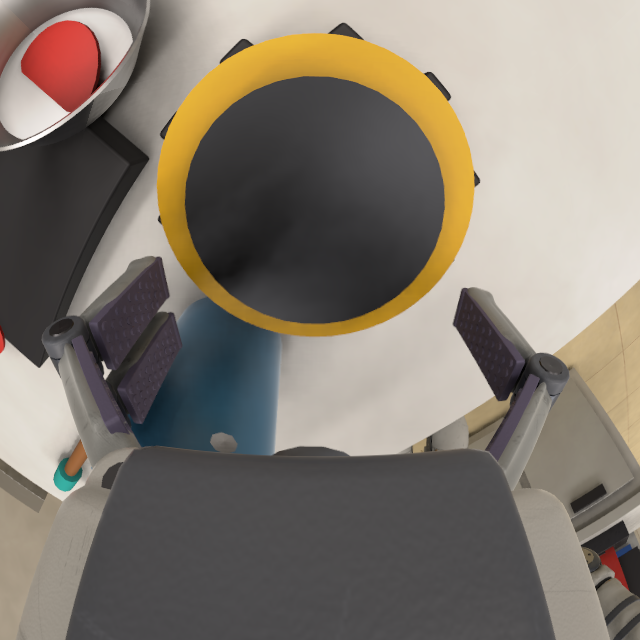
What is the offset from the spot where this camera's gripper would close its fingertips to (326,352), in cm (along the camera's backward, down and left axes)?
(-11.2, 3.1, -0.7)

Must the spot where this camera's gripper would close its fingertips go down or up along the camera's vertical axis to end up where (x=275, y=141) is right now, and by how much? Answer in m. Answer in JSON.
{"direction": "up", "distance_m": 0.043}

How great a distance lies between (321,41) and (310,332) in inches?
4.36

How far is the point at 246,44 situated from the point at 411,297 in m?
0.117

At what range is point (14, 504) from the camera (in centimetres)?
191.7

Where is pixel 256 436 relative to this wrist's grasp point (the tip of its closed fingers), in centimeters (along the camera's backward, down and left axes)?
(-1.0, 6.0, 2.7)

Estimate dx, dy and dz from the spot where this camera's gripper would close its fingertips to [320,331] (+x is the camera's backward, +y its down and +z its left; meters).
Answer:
(-0.006, 0.011, -0.002)

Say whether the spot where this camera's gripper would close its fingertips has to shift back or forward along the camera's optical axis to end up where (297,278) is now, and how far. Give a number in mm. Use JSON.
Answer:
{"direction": "back", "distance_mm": 26}

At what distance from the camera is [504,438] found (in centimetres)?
6.6

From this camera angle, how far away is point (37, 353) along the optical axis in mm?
216

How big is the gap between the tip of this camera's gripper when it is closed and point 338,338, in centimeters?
10.8

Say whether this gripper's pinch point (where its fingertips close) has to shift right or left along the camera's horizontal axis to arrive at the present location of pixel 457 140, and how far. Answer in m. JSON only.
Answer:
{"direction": "right", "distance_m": 0.049}

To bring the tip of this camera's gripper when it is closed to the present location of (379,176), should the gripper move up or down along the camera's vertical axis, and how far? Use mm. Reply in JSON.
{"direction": "up", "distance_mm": 35}

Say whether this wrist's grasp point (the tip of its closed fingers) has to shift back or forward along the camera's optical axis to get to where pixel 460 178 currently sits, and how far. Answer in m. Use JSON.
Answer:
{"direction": "back", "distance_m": 0.030}

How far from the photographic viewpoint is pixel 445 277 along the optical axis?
0.691 feet

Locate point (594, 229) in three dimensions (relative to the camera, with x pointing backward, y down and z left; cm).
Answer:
(-18.5, -6.9, -20.8)

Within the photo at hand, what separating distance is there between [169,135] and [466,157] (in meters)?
0.103

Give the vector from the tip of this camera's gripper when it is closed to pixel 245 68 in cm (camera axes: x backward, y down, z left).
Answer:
(5.0, -7.4, 2.2)

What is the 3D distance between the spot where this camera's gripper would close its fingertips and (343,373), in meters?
0.134

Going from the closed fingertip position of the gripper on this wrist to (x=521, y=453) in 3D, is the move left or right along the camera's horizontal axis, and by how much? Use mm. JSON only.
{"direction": "right", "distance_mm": 50}
